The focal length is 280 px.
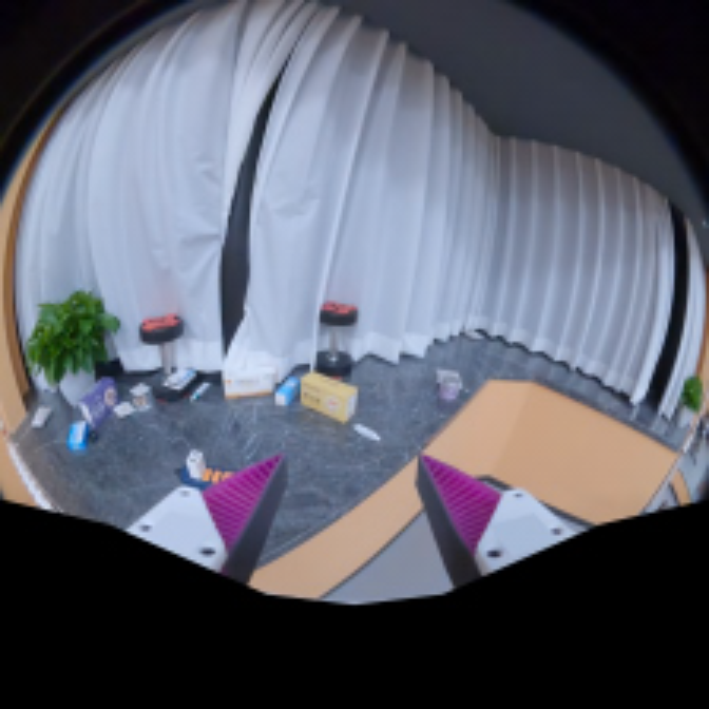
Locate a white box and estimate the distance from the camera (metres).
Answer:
(248, 378), 0.885 metres

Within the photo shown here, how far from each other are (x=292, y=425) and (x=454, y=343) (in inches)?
46.33

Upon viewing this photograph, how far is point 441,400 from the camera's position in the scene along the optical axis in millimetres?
1022

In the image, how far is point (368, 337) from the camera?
124.1 centimetres

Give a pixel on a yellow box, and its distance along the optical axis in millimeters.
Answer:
(327, 397), 840 millimeters

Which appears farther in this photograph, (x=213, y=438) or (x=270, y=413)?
(x=270, y=413)

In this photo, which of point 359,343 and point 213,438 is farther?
point 359,343

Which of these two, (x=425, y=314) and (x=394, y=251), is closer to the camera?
(x=394, y=251)

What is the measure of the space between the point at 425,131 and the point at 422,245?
51.4 centimetres

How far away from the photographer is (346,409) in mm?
823

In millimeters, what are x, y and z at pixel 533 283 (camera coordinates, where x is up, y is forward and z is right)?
(472, 1535, 1198)

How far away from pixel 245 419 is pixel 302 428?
182 millimetres

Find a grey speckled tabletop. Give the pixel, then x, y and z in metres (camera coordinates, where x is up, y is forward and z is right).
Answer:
[144, 444], at (-0.261, 0.583, -0.604)

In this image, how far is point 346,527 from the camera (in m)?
0.610

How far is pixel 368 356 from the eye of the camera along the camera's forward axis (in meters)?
1.308

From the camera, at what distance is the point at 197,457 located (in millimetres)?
514

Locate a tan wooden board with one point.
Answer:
(476,460)

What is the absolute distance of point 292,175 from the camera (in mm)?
663

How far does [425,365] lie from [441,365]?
90 mm

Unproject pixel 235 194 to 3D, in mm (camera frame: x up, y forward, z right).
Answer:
(475, 672, -356)

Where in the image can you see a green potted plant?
(71, 333)

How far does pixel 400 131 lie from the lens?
809 mm
